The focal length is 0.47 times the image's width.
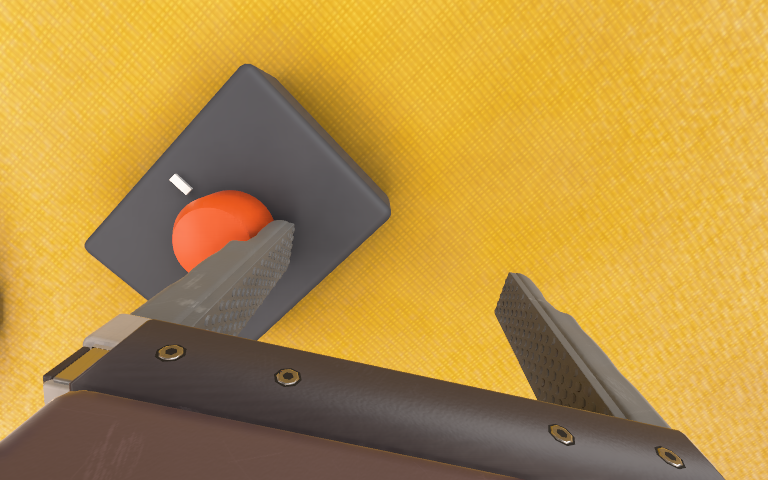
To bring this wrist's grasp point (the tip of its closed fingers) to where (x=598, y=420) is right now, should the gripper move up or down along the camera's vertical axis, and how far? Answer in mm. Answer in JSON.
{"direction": "down", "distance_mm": 21}

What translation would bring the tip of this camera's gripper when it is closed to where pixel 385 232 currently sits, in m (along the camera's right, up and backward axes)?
(-0.006, 0.019, -0.050)

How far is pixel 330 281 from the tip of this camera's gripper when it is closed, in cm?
7.3

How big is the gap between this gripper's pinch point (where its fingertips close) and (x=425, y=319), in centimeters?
8.1

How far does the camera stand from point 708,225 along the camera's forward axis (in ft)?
0.778

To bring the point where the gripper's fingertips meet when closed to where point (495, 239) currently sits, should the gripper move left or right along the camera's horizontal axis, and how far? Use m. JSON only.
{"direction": "right", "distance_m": 0.065}

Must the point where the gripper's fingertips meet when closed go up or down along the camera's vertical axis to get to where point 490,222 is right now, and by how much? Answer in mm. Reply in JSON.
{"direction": "up", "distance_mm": 26}

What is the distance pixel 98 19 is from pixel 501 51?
0.725 ft

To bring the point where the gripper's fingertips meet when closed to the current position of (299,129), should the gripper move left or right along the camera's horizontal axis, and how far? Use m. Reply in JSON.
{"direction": "left", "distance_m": 0.047}

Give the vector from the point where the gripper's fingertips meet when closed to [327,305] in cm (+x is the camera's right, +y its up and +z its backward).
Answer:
(-4.5, -2.9, -6.3)

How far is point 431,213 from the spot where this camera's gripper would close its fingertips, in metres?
0.061

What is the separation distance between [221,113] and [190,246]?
0.063m

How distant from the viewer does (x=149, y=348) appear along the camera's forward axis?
0.212 feet

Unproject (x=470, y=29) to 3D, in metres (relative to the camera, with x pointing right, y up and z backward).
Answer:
(0.048, 0.116, -0.204)

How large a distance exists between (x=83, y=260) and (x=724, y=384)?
452 millimetres

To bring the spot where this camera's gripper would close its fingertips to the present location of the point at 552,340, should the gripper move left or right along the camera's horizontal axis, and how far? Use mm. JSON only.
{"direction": "right", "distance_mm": 52}

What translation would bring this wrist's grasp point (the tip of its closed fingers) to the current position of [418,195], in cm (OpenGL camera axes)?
(1.5, 4.2, -4.4)

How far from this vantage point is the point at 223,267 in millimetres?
119

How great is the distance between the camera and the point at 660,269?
9.64 inches

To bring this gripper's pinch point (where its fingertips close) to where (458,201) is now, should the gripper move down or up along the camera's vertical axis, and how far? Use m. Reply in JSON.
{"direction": "up", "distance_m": 0.039}
